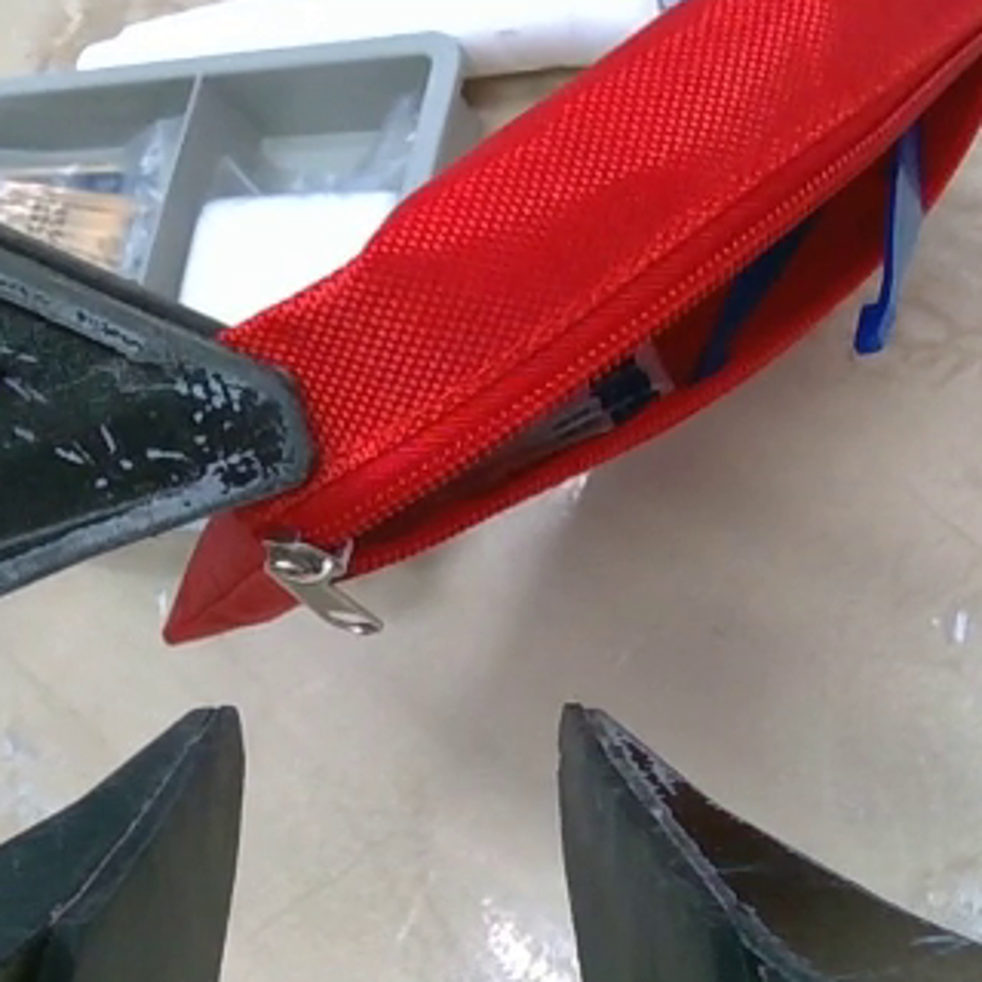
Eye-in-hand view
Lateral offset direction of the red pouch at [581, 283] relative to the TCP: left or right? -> Right.
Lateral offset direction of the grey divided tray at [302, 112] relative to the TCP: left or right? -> Left.
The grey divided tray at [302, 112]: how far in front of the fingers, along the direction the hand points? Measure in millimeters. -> Approximately 255 millimeters.
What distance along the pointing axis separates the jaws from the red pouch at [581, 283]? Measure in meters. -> Approximately 0.031 meters.
